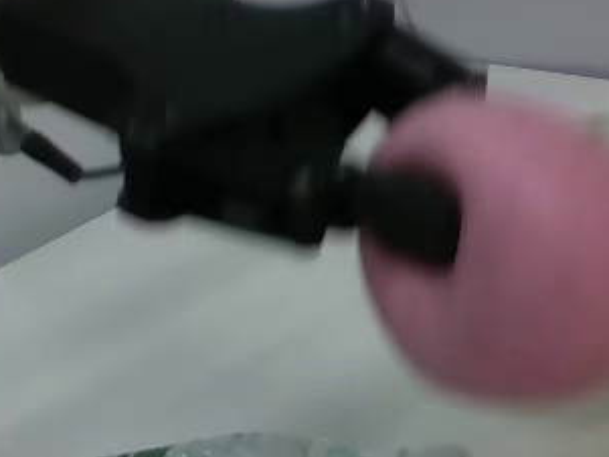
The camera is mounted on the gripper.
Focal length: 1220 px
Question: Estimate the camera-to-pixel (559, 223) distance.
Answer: 27.6 centimeters

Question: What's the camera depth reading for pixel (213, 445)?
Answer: 39.8 centimeters

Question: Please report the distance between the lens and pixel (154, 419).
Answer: 55.1 centimeters

